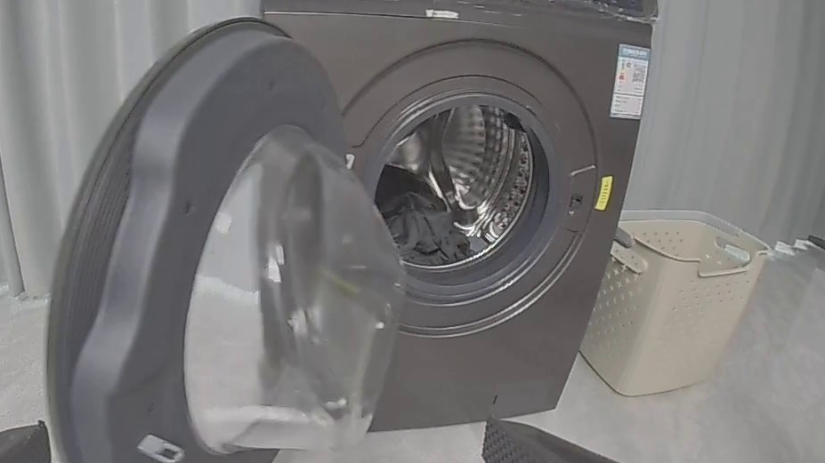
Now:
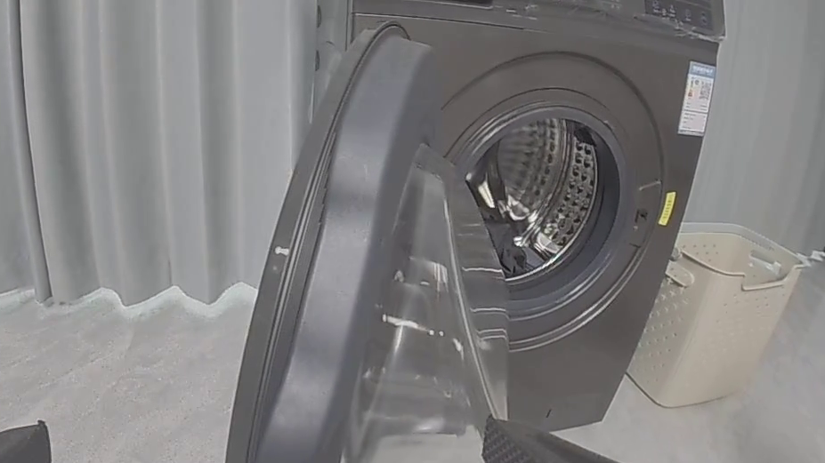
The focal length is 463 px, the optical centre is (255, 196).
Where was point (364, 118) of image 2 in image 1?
[174, 101]
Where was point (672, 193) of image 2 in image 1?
[608, 177]
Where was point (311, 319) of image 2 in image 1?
[116, 283]
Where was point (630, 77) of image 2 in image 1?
[552, 62]
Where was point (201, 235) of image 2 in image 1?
hidden
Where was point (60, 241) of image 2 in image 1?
[30, 237]
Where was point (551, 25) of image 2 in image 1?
[462, 13]
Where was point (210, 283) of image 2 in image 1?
hidden
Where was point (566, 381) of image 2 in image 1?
[512, 367]
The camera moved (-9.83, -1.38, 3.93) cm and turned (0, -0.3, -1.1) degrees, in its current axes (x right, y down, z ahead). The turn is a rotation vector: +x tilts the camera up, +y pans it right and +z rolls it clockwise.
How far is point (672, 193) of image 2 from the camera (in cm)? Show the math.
Match in image 1: (608, 177)
Lens distortion: too large to triangulate
Depth ~ 57.3 cm
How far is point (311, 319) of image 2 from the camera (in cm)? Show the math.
Match in image 1: (116, 283)
Lens distortion: small
Without the rotation = (116, 283) rotated by (0, 0.3, 1.1) degrees = (117, 280)
Shift in x = 117 - 311 = -194 px
Pixels from centre = 117 - 255 = -138 px
Depth = (focal length * move right - pixels from centre * move ahead) / shift = (463 * (-9.83) - (-138) * 3.93) / (-194) = (-4551.29 - (-542.34)) / (-194) = -4008.95 / (-194) = 20.7 cm
